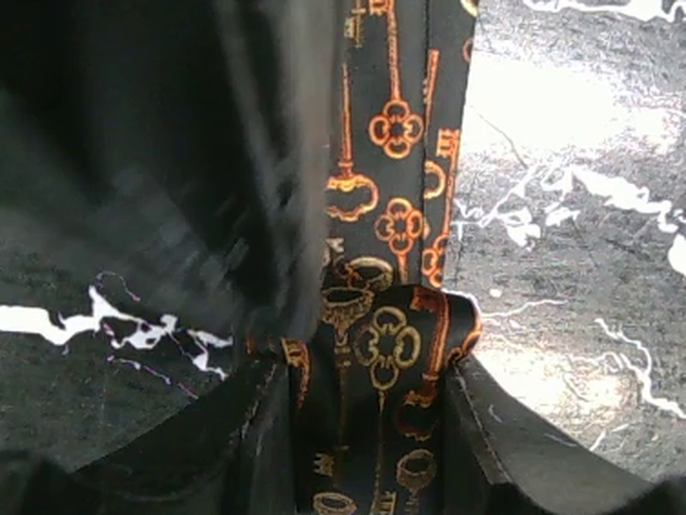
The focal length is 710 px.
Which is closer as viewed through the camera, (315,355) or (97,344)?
(315,355)

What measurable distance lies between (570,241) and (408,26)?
59 millimetres

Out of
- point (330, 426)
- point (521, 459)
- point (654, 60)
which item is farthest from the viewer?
point (654, 60)

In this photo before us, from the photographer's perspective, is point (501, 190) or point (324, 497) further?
point (501, 190)

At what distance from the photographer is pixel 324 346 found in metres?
0.129

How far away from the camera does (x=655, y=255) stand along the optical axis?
15.8 centimetres

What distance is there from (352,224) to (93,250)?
0.183 ft

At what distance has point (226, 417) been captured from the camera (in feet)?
0.314

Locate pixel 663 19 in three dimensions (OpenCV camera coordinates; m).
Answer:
(0.068, -0.051, 0.147)

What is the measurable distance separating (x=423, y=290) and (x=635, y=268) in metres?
0.055

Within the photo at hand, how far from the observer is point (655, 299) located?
0.160m

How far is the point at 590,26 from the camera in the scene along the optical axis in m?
0.146

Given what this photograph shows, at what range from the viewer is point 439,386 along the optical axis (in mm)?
123

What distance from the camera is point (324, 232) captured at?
0.147 meters

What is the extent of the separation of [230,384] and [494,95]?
82 millimetres

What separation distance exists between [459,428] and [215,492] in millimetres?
37

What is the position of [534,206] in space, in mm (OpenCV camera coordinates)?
(42, -11, 154)

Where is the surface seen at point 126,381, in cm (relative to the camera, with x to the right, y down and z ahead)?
(-4.6, 2.7, 15.5)

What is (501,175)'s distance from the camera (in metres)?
0.152

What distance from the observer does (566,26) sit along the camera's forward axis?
0.146 m

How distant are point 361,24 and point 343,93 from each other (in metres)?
0.013

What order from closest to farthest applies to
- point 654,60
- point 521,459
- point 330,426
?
point 521,459, point 330,426, point 654,60

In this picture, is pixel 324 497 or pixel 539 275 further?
pixel 539 275
